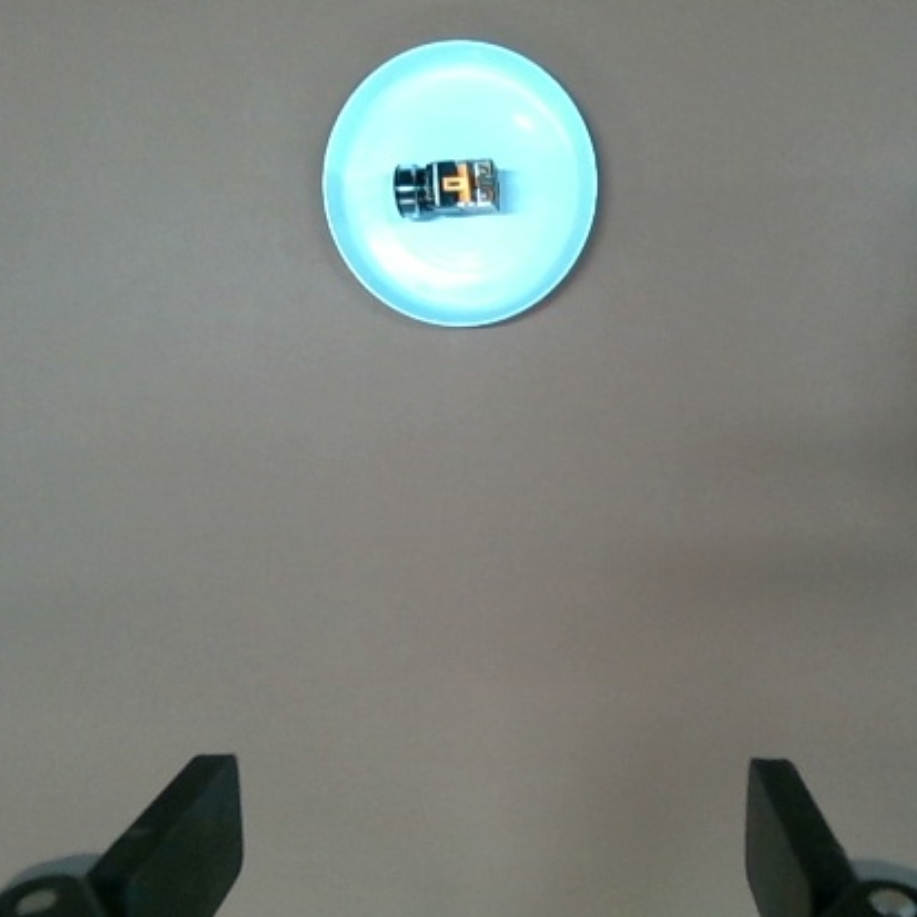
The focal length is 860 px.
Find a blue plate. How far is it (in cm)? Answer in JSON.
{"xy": [449, 98], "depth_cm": 57.7}
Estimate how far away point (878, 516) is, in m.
0.616
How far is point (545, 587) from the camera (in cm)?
63.5
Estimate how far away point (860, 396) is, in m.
0.603
